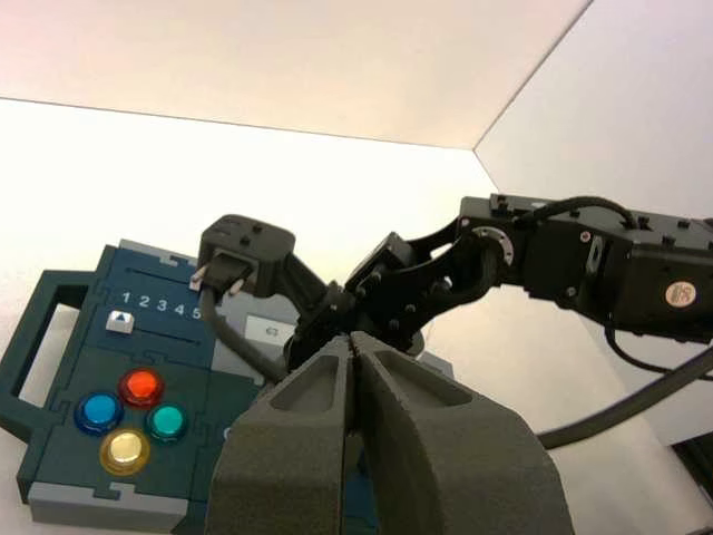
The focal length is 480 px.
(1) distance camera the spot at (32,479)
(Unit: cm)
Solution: The camera is separated from the spot at (32,479) by 28.8 centimetres.
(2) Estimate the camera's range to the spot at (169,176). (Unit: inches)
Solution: The estimated depth of the spot at (169,176) from the camera is 23.5 inches.
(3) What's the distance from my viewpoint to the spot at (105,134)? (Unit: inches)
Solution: From where the picture was taken, the spot at (105,134) is about 23.3 inches away.
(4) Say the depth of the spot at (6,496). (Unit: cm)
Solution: The camera is separated from the spot at (6,496) by 34.1 centimetres.
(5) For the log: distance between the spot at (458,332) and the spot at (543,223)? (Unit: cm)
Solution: The Euclidean distance from the spot at (458,332) to the spot at (543,223) measures 46.6 centimetres.
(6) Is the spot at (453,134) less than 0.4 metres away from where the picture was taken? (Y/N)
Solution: N.
